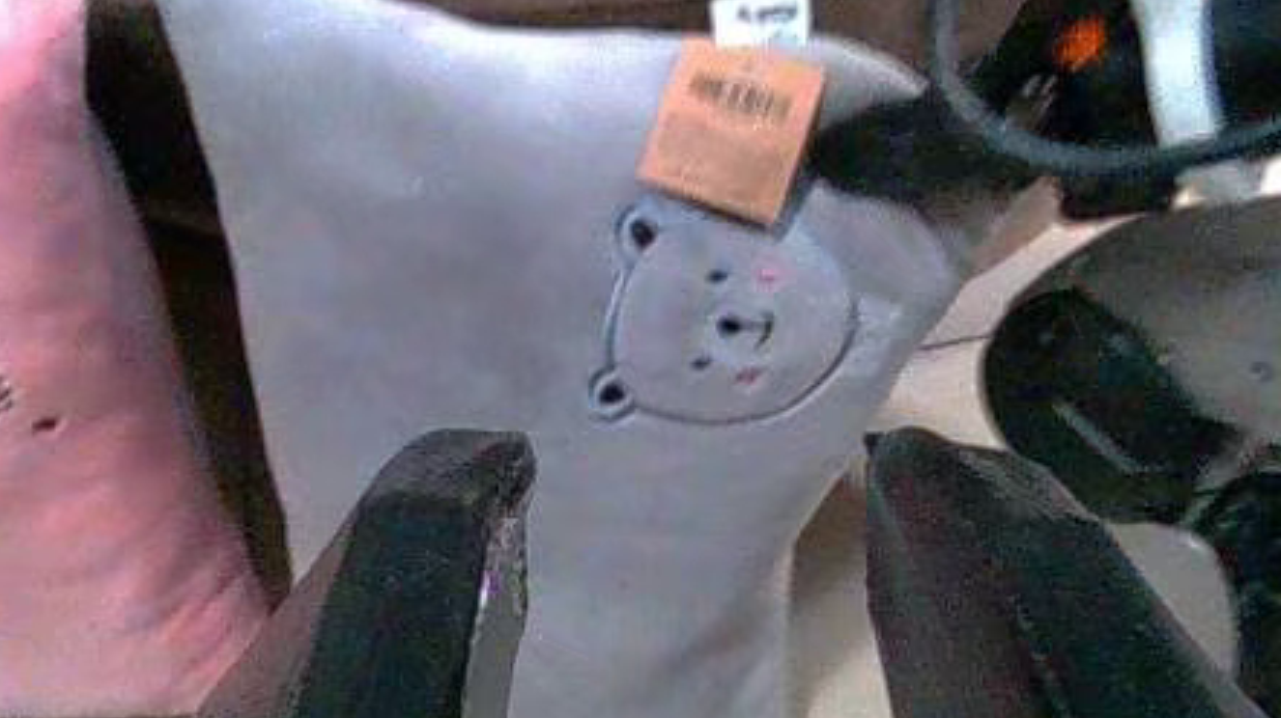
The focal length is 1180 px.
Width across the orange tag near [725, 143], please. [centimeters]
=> 4.3
